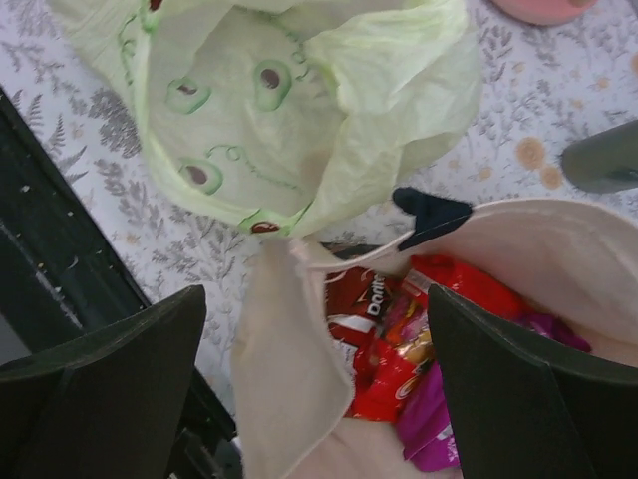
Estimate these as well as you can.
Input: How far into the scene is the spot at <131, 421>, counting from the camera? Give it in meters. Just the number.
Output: 0.090
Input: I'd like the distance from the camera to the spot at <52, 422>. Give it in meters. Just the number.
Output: 0.064
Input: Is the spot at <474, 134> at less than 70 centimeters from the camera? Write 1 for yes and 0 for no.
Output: 1
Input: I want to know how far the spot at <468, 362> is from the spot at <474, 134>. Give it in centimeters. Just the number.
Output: 42.5
